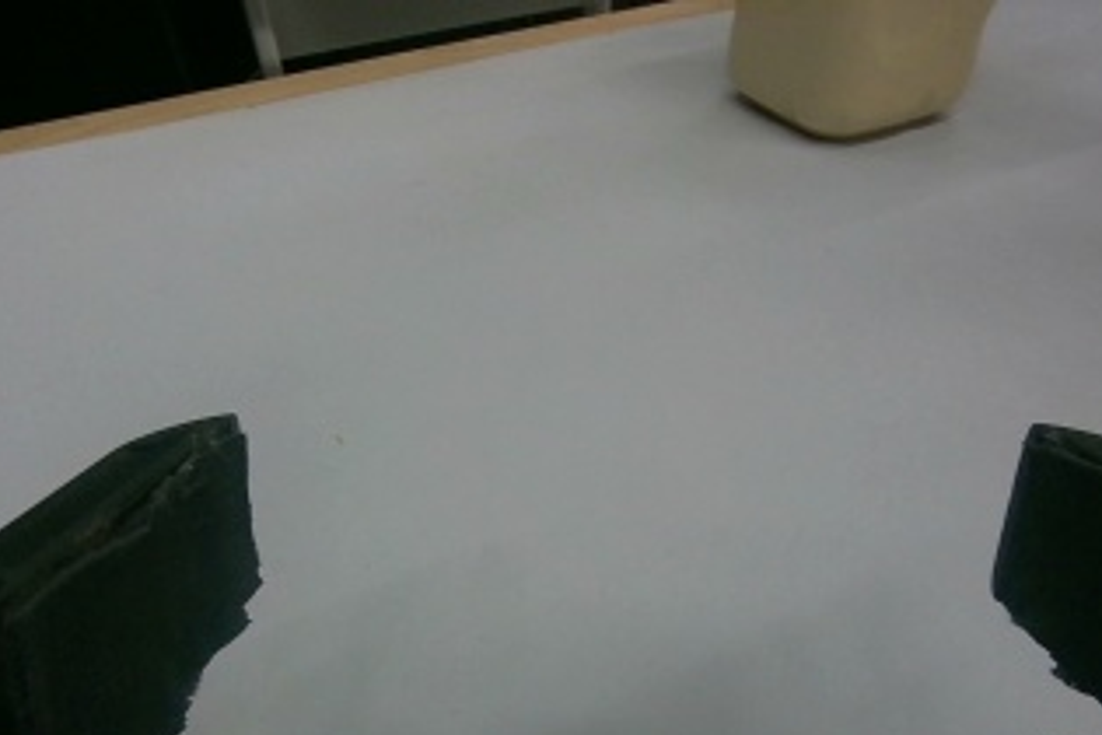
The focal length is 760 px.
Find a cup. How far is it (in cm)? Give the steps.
Pixel: (858, 64)
Edge pixels: (729, 70), (970, 70)
Apparent size = 970 − 729 = 241 px
Physical size ≈ 9.7 cm
Distance = focal length × physical size ÷ apparent size = 760 × 9.7 ÷ 241 = 30.6 cm
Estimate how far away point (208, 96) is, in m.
0.423
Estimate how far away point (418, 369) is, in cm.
21.6
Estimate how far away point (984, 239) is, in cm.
25.7
